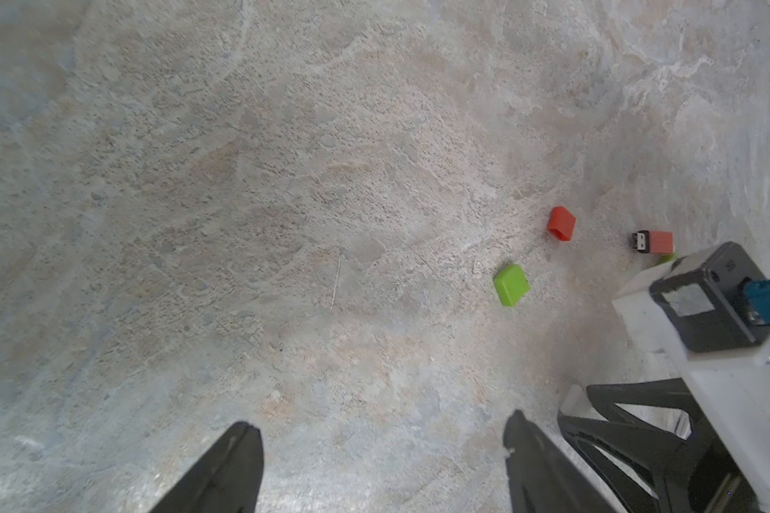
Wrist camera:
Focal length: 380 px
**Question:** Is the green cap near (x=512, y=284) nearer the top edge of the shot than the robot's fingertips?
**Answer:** Yes.

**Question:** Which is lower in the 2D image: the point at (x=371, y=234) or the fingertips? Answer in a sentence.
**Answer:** In the 2D image, the fingertips appear lower than the point at (x=371, y=234).

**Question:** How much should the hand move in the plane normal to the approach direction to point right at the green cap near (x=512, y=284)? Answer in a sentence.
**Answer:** The sideways and vertical offset from the gripper's axis to the green cap near (x=512, y=284) is 7.1 cm to the right and 4.0 cm down.

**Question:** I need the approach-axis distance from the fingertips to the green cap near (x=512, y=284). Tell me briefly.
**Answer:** Around 11.4 cm to go.

